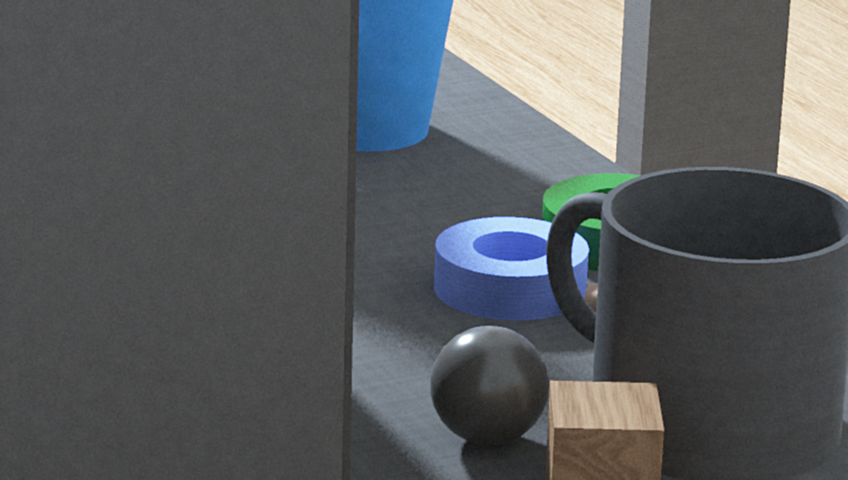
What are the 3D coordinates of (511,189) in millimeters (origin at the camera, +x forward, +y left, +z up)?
(1286, -39, 22)

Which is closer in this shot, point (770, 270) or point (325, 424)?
point (325, 424)

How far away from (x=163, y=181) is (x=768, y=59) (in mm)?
2357

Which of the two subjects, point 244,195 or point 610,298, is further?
point 610,298

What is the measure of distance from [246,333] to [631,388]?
0.185 meters

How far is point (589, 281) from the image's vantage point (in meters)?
1.193

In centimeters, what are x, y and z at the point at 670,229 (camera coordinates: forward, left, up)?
(108.3, -9.2, 0.4)

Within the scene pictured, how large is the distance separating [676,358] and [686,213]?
0.086m

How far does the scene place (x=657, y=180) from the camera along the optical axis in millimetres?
1072

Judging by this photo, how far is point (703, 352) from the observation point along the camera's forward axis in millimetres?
1010

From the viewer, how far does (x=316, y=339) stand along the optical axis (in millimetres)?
882

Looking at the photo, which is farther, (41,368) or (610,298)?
(610,298)

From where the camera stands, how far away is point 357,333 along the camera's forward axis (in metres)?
1.139

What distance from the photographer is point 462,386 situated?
1029 millimetres

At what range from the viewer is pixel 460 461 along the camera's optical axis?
40.90 inches

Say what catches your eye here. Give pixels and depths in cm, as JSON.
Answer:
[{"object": "block", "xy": [604, 431], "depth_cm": 98.3}, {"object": "mug", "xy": [719, 319], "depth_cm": 100.4}]

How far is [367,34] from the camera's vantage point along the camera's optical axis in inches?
50.93

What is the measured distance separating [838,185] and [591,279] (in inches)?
98.30
